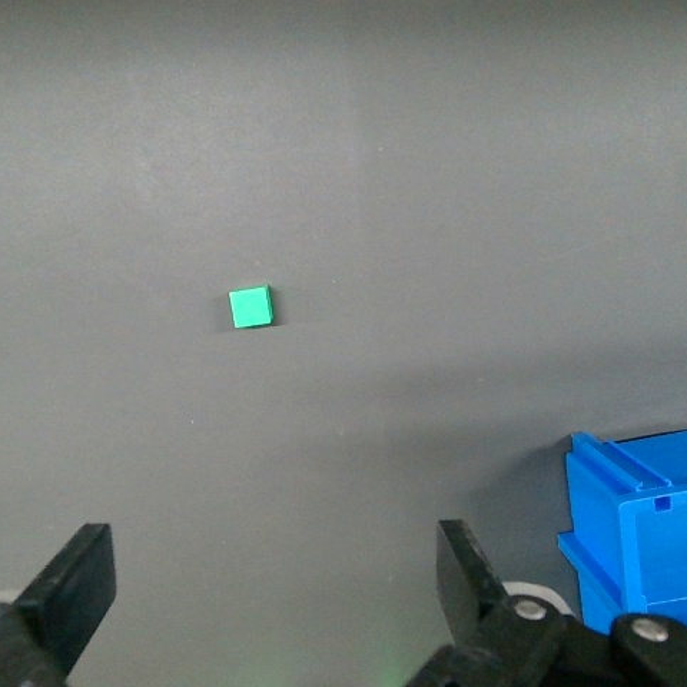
the green cube lateral offset (mm; count right as positive) ... -49
